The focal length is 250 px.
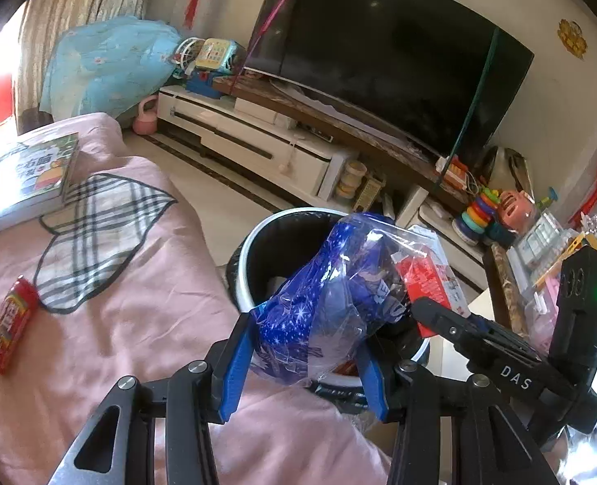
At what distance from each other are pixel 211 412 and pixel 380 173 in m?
1.036

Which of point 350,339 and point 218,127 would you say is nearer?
point 350,339

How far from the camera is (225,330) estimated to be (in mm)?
172

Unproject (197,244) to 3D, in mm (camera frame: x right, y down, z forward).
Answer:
(-97, 2, 230)

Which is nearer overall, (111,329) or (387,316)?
(387,316)

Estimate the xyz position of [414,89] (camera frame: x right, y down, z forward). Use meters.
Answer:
(0.447, -0.602, 0.780)

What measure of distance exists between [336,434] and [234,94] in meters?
1.163

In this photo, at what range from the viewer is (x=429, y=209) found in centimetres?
87.0

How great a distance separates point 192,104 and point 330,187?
822mm

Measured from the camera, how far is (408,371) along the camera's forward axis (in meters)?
0.067

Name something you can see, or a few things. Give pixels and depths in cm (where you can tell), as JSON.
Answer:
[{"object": "blue wrapper", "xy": [327, 301], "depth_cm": 8.2}, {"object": "bedspread", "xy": [135, 309], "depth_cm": 15.7}, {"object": "red tube", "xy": [8, 330]}, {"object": "book", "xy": [28, 178]}]

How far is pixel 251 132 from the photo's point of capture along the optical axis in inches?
38.60

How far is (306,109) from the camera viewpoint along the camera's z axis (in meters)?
0.884

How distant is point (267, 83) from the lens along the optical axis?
40.82 inches

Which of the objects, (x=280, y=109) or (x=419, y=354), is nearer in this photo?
(x=419, y=354)

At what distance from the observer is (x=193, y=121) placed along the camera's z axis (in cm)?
110.5

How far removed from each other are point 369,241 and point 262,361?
72mm

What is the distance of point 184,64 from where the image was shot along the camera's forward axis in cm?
106.5
